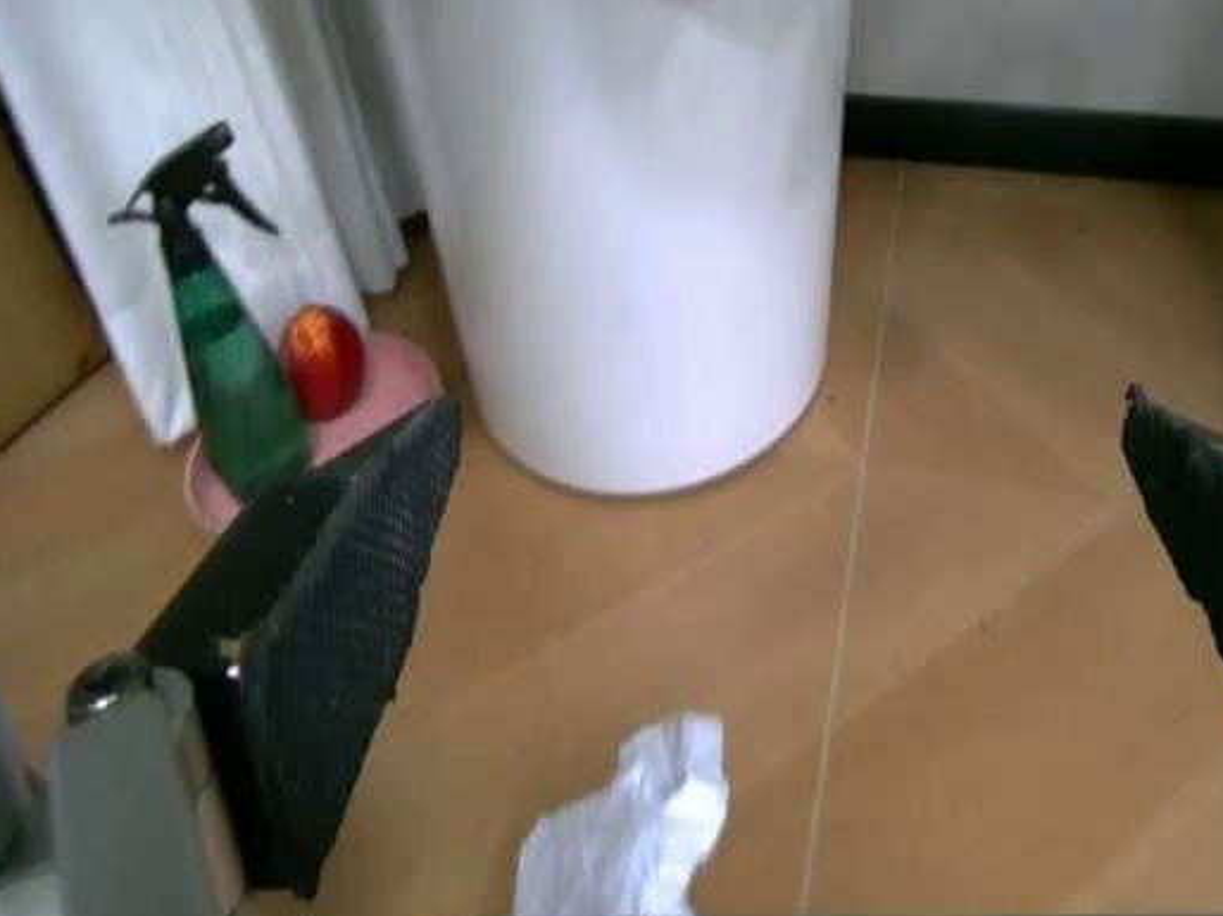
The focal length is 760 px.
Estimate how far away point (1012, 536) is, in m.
0.583
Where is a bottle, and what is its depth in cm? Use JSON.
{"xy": [253, 424], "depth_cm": 62.4}
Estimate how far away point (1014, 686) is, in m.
0.506
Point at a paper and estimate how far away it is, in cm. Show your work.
Position in the image: (617, 852)
Opposite edges: (543, 817), (724, 817)
Span in pixels = 724 − 543 = 181 px
True span ≈ 10.3 cm
Distance = focal length × true span ÷ span in pixels = 760 × 10.3 ÷ 181 = 43.2 cm
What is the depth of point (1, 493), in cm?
68.6
